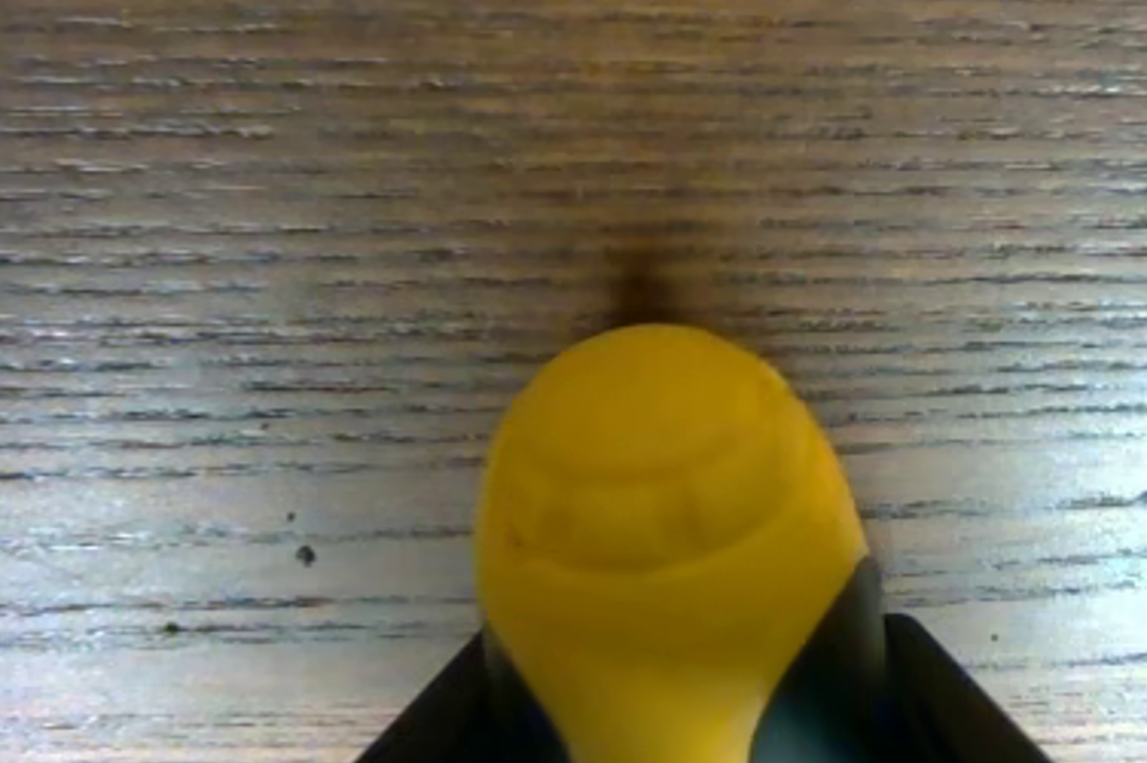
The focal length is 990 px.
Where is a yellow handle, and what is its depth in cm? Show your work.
Position in the image: (669, 532)
Endpoints: (480, 595), (834, 595)
Apparent size = 834 - 480 = 354 px
True size: about 2.5 cm
Distance = focal length * true size / apparent size = 990 * 2.5 / 354 = 7.0 cm
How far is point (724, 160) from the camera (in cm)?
7.6
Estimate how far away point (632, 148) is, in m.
0.076
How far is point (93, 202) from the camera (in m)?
0.074
